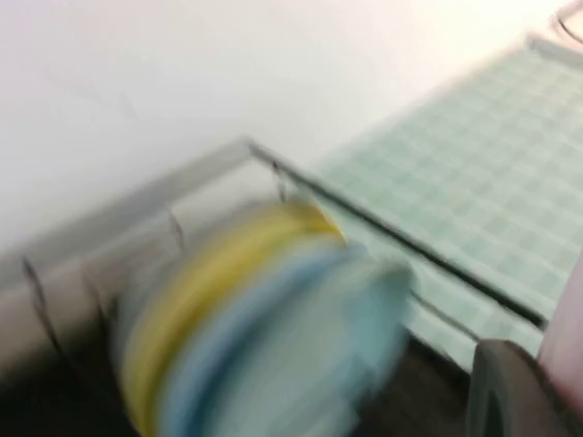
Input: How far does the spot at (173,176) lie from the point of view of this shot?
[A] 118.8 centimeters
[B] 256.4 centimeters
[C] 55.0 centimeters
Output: [C] 55.0 centimeters
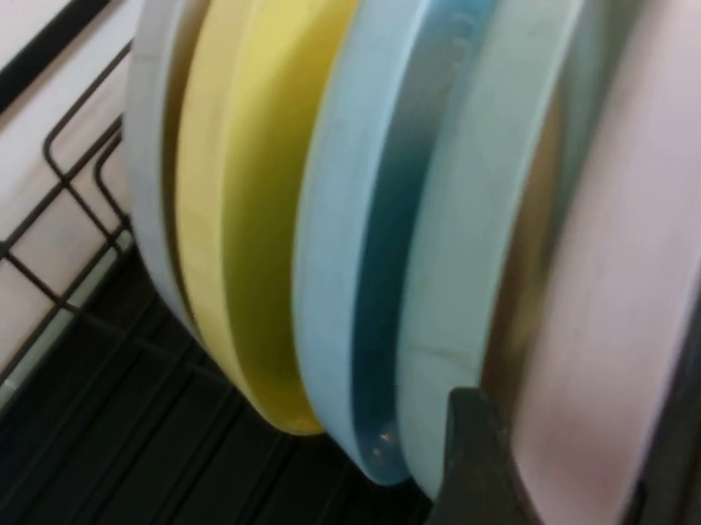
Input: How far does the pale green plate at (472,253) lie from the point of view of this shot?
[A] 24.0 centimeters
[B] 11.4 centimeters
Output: [B] 11.4 centimeters
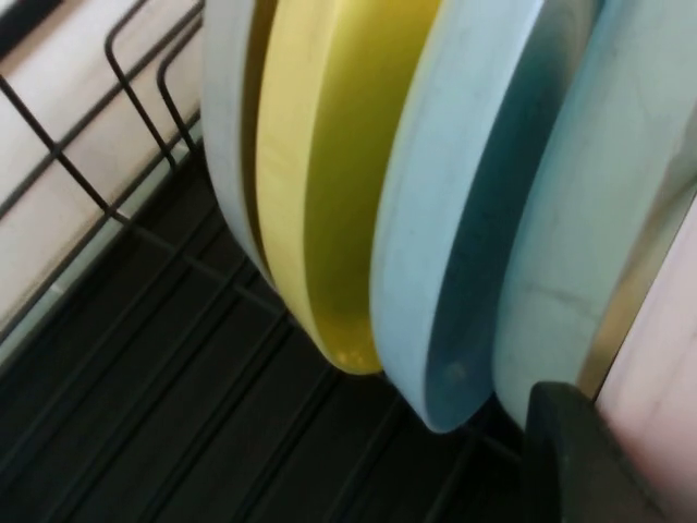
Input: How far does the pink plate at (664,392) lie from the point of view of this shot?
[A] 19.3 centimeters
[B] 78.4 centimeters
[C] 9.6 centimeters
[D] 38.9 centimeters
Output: [C] 9.6 centimeters
